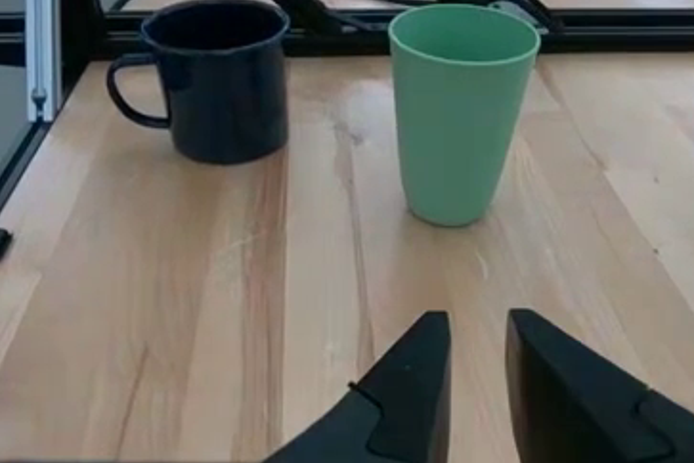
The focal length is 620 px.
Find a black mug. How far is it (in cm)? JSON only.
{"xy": [215, 52], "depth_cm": 39.1}
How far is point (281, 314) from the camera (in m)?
0.34
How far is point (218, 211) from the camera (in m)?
0.41
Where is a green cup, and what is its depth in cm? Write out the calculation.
Pixel: (465, 46)
Edges: (463, 4), (463, 224)
Span in pixels = 224 - 4 = 220 px
True span ~ 13.7 cm
Depth = focal length * true span / span in pixels = 620 * 13.7 / 220 = 38.6 cm
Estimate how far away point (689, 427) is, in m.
0.06
